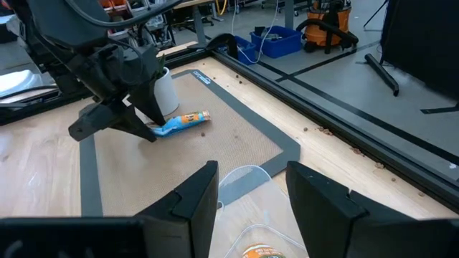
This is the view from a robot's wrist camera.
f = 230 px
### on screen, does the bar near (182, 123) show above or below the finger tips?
above

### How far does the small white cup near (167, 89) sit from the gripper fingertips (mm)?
362 millimetres

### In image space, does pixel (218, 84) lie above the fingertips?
yes

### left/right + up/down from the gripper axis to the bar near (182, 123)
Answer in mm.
left 92 millimetres, down 70 millimetres

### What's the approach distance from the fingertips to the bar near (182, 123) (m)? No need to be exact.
0.27 metres

